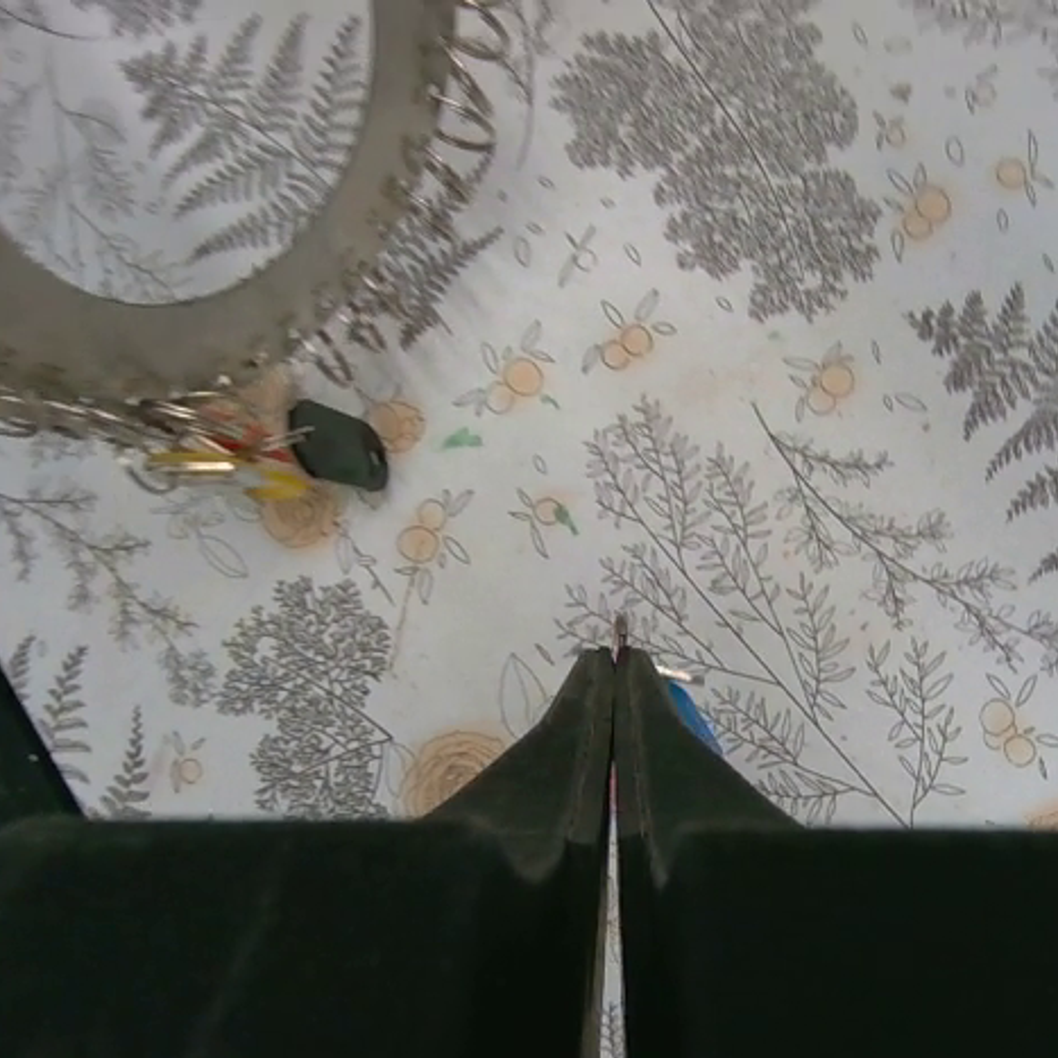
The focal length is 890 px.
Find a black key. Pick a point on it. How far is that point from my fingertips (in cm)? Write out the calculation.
Where the fingertips would meet: at (615, 668), depth ≈ 14.9 cm
Black key: at (338, 451), depth ≈ 24.5 cm
Ahead = object depth - fingertip depth = 24.5 - 14.9 = 9.6 cm
Right of the fingertips ≈ -7.7 cm
Down from the fingertips ≈ -4.7 cm
Distance = √(ahead² + right² + down²) = √(9.6² + (-7.7)² + (-4.7)²) = 13.2 cm
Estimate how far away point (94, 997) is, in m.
0.030
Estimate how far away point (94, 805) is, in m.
0.281
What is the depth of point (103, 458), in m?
0.295
